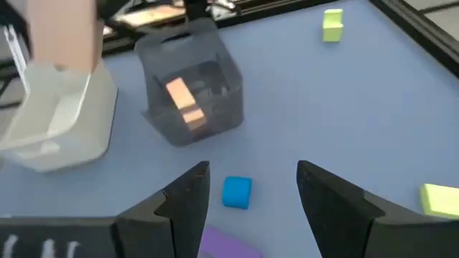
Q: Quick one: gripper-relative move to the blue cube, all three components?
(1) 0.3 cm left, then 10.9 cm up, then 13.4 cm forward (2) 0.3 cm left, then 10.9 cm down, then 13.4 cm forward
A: 2
